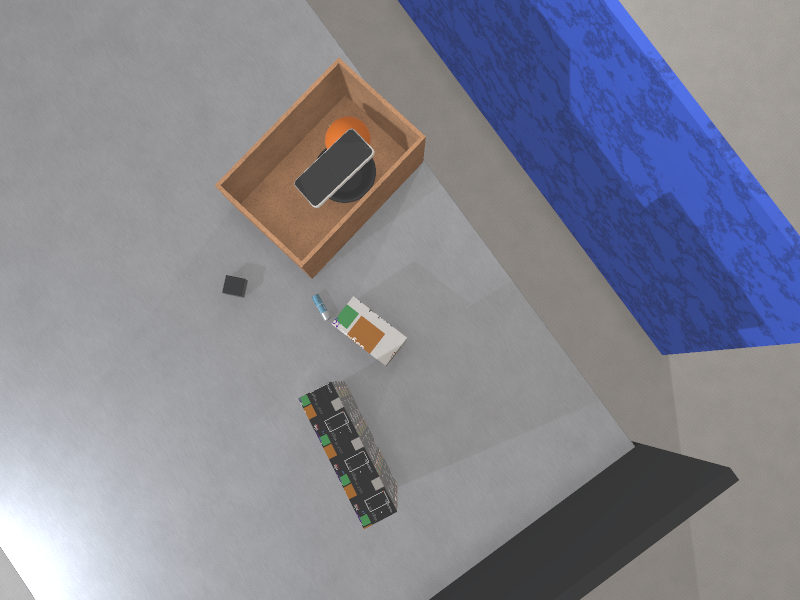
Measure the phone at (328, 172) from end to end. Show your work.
Real span ≈ 14.0 cm
Edge pixels: (304, 196), (363, 140)
Apparent span = √((363 − 304)² + (196 − 140)²) = 81 px
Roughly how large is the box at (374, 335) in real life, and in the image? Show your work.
Real span ≈ 11.8 cm
Edge pixels: (343, 310), (396, 352)
Apparent span = √((396 − 343)² + (352 − 310)²) = 68 px
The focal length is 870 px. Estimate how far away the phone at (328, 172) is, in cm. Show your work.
Distance from the camera = focal length × real span / apparent span = 870 × 14.0 / 81 = 150.4 cm
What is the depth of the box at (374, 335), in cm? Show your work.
Distance from the camera = focal length × real span / apparent span = 870 × 11.8 / 68 = 151.0 cm
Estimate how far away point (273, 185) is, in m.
1.61
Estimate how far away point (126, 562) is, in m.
1.55
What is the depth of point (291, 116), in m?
1.47
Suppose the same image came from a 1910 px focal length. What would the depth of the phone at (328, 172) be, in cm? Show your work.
Distance from the camera = focal length × real span / apparent span = 1910 × 14.0 / 81 = 330.1 cm
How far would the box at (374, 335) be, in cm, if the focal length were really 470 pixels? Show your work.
Distance from the camera = focal length × real span / apparent span = 470 × 11.8 / 68 = 81.6 cm
